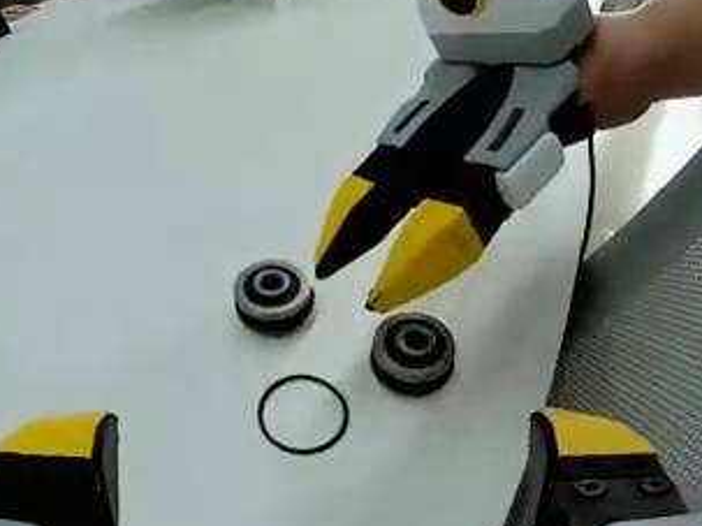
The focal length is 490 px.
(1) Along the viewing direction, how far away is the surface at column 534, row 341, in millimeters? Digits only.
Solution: 266
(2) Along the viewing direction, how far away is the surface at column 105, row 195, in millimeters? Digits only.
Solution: 351
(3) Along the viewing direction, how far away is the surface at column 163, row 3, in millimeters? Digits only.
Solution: 780
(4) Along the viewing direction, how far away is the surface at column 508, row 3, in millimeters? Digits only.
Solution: 176
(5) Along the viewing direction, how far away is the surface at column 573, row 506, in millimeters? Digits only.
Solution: 74
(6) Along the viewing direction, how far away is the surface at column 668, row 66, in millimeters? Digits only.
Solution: 211
